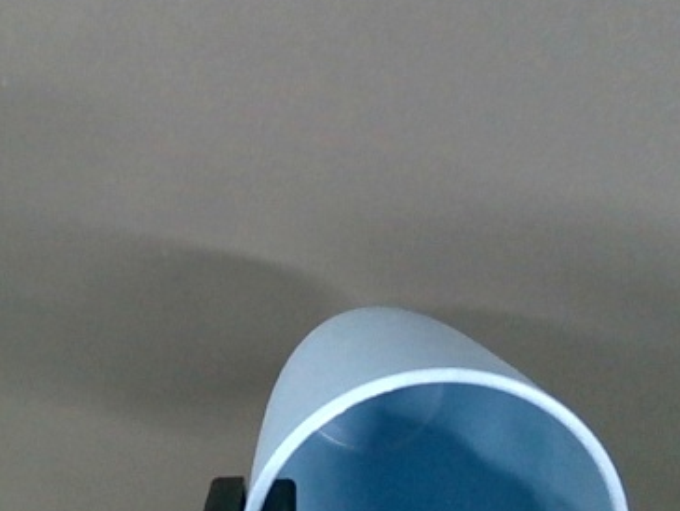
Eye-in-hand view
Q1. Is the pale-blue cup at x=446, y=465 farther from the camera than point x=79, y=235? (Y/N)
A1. N.

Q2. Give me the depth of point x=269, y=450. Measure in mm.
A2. Its depth is about 139 millimeters.

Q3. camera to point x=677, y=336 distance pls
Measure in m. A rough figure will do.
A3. About 0.29 meters from the camera.

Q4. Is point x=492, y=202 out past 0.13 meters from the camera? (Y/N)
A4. Y.

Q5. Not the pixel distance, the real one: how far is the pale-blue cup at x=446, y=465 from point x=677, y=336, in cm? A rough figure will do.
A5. About 12 centimeters apart.

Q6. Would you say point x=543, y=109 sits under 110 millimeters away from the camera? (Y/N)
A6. N.

